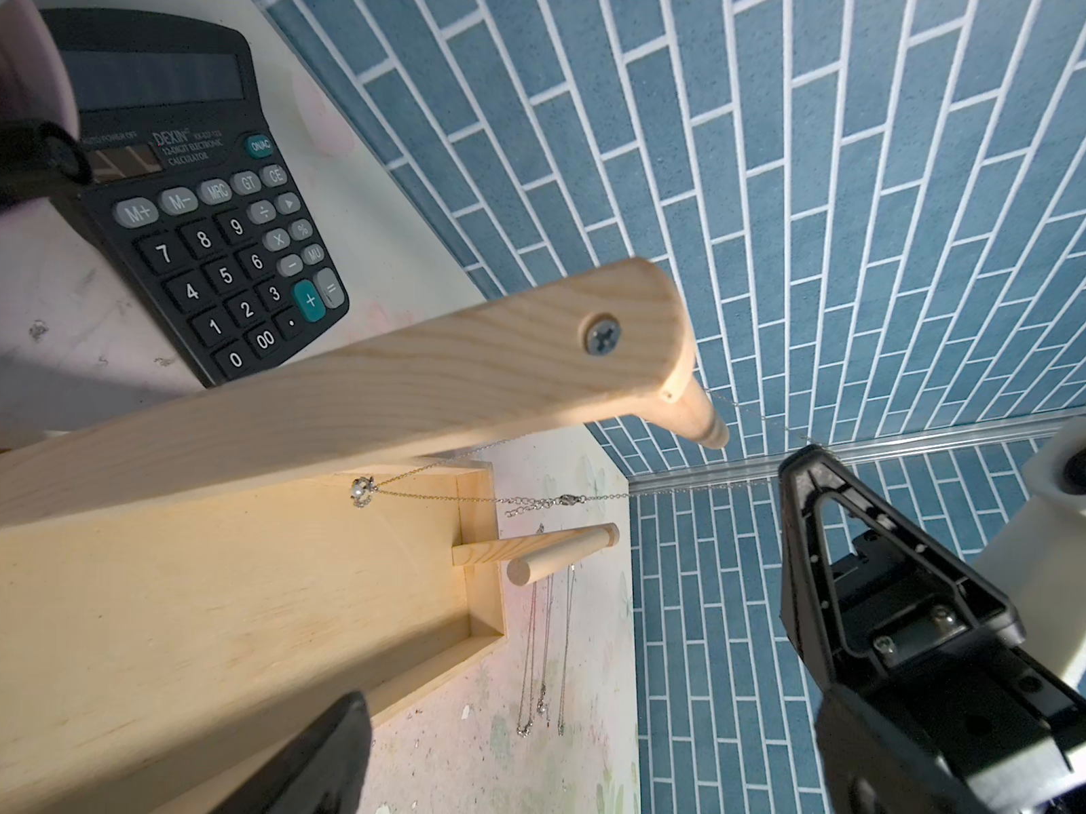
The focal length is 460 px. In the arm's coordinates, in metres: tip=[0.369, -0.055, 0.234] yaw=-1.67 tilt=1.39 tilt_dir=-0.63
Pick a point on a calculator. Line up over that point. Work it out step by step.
Calculator: pixel (205, 232)
Going straight down, the gripper lands at: (16, 712)
Error right in the picture ≈ -0.033 m (measured parallel to the ground, though from here the point appears right of the landing spot)
Error up in the picture ≈ 0.195 m
Picture right, in the arm's axes = (cos(yaw), sin(yaw)) = (cos(-1.67), sin(-1.67)) = (-0.099, -0.995)
Picture up, in the arm's axes = (-sin(yaw), cos(yaw)) = (0.995, -0.099)
Move = error right × picture right + error up × picture up = -0.033 × (-0.099, -0.995) + 0.195 × (0.995, -0.099) = (0.197, 0.014) m
Goal = tip + move = (0.369, -0.055) + (0.197, 0.014) = (0.566, -0.041) m
Distance to move = √(0.197² + 0.014²) = 0.197 m
Lined up to begin with (within 0.02 m)? 0.197 ≥ 0.02, so no
